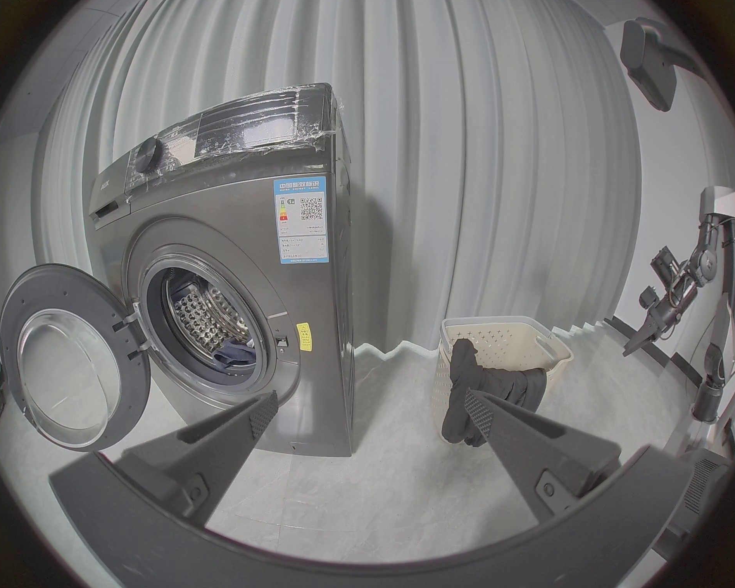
Q: What is the true 3D distance from the point at (266, 294) to the point at (416, 464)?
A: Approx. 64.6 cm.
Q: Next, the distance between the point at (413, 220) and the point at (513, 136).
A: Approx. 63.1 cm.
Q: Camera distance of the point at (513, 136)?
A: Approx. 62.1 cm.
Q: Estimate the true distance between the point at (490, 259) and the point at (422, 169).
A: Approx. 52.3 cm.
